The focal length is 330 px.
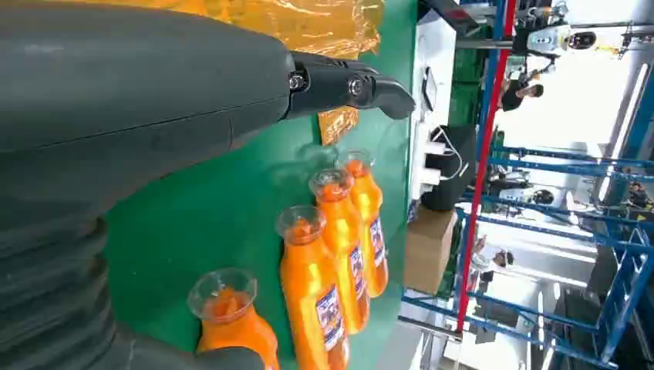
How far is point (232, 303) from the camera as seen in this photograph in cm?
31.7

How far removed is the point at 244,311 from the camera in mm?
314

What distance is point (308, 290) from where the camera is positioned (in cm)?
43.2

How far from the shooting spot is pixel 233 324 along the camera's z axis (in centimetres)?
31.1

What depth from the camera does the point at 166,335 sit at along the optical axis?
0.30m

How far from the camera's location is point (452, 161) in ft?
3.23

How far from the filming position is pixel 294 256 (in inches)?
16.80

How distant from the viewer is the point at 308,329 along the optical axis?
44.8cm

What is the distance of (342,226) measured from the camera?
18.92 inches
